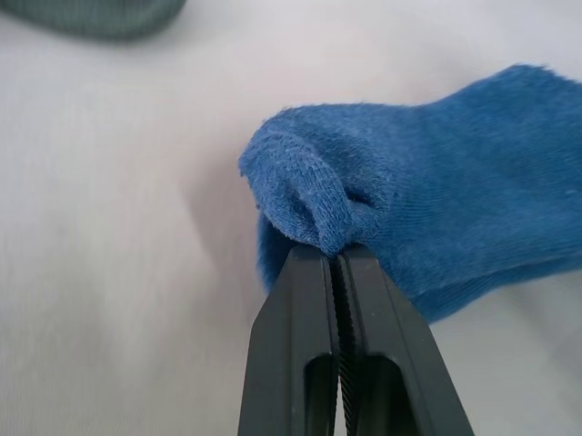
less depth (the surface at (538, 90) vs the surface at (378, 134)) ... the surface at (378, 134)
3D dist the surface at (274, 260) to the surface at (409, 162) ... 6 centimeters
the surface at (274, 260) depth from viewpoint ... 10 centimeters
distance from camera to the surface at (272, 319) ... 7 centimeters
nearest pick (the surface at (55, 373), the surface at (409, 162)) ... the surface at (55, 373)
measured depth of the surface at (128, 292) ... 11 centimeters
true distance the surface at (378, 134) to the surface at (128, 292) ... 10 centimeters
